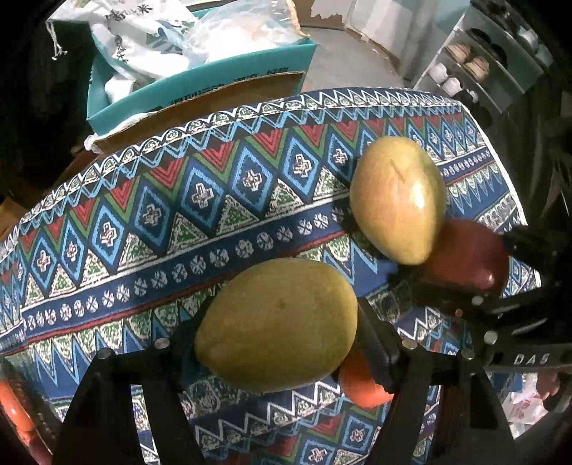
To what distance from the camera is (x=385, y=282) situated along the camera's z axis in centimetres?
15.0

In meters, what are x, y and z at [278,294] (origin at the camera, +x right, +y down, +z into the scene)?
(-0.002, 0.019, 0.077)

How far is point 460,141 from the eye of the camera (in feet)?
0.657

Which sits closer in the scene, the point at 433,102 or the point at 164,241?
the point at 164,241

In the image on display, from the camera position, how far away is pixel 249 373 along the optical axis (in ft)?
0.210

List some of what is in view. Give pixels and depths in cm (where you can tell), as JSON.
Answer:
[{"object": "yellow-green mango", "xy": [277, 324], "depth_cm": 7.0}, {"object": "teal cardboard box", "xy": [200, 82], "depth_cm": 21.2}, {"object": "patterned tablecloth", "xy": [172, 200], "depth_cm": 12.6}, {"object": "apple", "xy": [468, 254], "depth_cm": 9.9}, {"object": "dark plate", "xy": [37, 398]}, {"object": "shoe rack", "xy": [476, 64]}]

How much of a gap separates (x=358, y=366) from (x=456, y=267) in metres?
0.083

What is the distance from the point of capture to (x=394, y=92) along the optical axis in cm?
18.0

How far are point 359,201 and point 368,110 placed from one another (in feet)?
0.381

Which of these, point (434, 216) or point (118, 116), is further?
point (118, 116)

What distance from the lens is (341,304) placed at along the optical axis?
82 millimetres

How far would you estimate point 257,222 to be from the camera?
0.140m

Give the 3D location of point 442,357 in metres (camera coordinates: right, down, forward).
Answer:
(0.061, 0.045, 0.060)

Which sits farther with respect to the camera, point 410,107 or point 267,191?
point 410,107

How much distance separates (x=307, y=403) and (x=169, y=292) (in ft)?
0.377

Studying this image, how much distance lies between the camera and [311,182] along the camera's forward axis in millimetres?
149

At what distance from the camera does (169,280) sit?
121 millimetres

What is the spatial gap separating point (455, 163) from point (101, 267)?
14.11 inches
